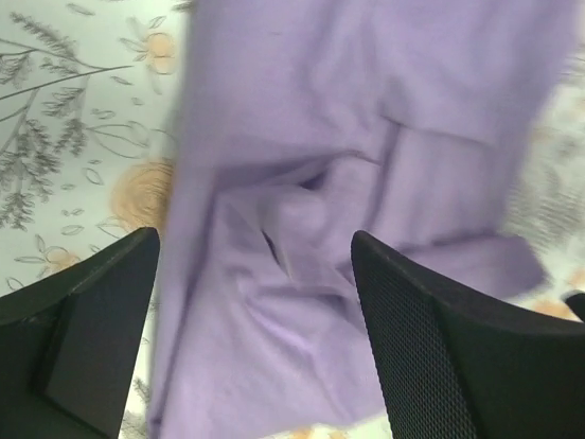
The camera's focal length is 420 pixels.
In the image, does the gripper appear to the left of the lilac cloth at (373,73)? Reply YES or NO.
YES.
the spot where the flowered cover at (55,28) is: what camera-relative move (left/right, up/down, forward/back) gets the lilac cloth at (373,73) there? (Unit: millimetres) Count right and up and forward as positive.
(-148, +1, -65)
